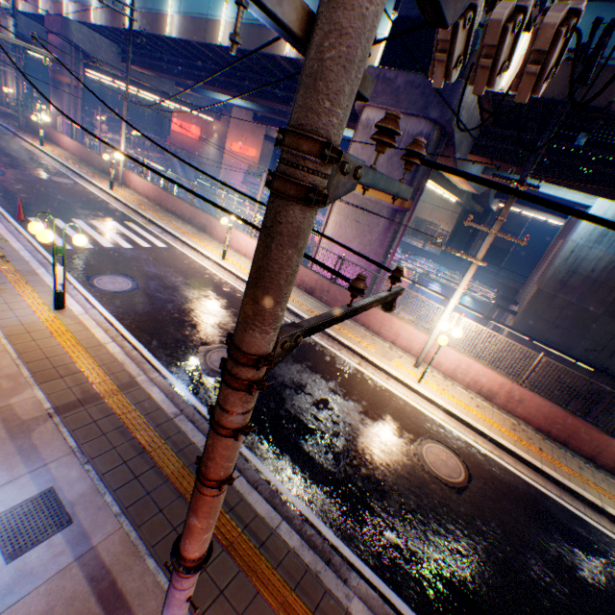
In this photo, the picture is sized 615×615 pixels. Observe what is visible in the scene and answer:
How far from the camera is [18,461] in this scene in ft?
14.8

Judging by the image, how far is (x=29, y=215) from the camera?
41.1 ft

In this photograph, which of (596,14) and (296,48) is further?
(596,14)

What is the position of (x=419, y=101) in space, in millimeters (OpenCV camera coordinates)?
(4161, -7661, 11430)

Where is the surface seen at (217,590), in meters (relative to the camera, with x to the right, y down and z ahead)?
(-1.15, 3.63, 3.95)

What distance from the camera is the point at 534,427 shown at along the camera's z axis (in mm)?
9852

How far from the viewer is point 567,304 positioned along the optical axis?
17.6 m

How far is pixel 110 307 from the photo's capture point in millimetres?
8852

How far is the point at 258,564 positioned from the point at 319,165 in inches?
208

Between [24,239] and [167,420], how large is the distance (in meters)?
9.68

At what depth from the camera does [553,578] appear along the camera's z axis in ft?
19.0

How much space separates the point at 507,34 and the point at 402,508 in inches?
279

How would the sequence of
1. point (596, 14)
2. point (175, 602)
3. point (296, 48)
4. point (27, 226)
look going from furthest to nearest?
point (27, 226) → point (596, 14) → point (175, 602) → point (296, 48)

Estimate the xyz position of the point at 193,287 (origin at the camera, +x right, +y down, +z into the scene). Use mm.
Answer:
(-4264, -738, 11516)

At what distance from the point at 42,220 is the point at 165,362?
33.1 feet

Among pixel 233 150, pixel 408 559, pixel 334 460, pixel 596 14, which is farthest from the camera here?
pixel 233 150

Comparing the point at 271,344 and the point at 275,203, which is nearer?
the point at 275,203

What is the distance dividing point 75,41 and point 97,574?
3697 cm

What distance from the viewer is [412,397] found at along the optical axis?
9.66 meters

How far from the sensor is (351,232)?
14.0 metres

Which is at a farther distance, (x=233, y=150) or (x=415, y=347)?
(x=233, y=150)

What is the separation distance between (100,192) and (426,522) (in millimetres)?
22253

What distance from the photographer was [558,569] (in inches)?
236
